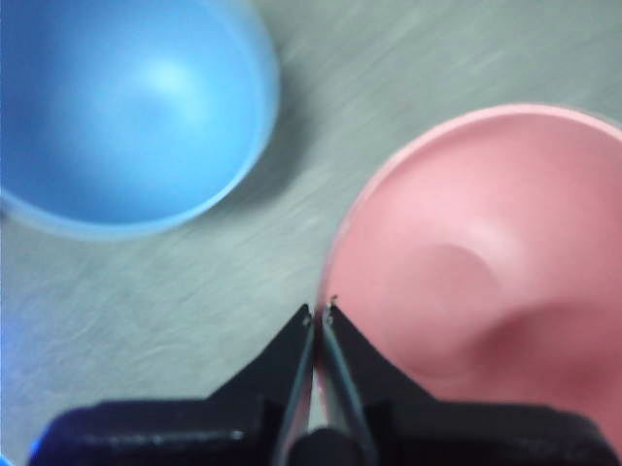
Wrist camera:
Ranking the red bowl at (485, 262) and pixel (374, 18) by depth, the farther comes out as pixel (374, 18).
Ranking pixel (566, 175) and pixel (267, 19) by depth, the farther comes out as pixel (267, 19).
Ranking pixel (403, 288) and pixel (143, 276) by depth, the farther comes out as pixel (143, 276).
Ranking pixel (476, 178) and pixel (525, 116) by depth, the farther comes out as pixel (476, 178).
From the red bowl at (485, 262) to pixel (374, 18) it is 0.220 metres.
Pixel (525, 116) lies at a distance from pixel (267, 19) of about 0.221 metres.
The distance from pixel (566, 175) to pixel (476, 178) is 0.029 metres.
